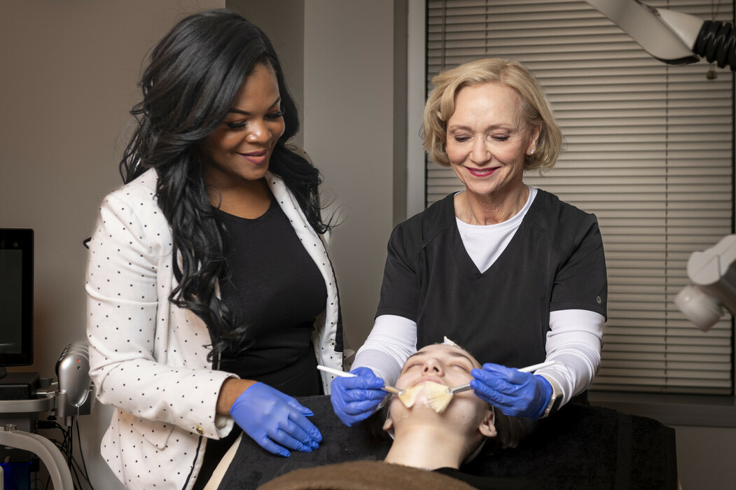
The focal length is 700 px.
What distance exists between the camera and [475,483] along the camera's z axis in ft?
3.48

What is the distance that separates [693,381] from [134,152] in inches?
84.6

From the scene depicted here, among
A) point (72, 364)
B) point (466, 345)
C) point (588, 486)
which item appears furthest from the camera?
point (72, 364)

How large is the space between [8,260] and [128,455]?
79cm

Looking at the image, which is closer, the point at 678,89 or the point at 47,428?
the point at 47,428

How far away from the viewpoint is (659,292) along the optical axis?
2.56 meters

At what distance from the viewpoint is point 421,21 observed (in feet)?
8.86

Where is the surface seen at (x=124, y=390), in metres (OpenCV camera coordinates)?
(-0.43, 0.26, 1.24)

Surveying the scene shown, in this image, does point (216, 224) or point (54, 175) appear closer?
point (216, 224)

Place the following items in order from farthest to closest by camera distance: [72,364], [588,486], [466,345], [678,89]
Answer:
[678,89]
[72,364]
[466,345]
[588,486]

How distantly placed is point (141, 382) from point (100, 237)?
27 centimetres

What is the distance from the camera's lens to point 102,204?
1.29 meters

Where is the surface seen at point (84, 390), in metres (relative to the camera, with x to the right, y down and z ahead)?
(-0.75, 0.38, 1.86)

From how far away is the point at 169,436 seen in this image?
133 centimetres

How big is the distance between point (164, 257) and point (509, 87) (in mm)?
734

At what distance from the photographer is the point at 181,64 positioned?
1.24 metres

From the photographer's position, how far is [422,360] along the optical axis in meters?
1.31

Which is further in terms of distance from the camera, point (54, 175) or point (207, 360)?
point (54, 175)

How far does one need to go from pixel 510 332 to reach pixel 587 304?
162 millimetres

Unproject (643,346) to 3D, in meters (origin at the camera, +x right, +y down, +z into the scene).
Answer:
(1.03, 0.38, 2.58)

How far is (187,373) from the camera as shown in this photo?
1251 millimetres

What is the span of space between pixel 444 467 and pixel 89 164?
4.87ft

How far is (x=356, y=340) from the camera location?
260 centimetres
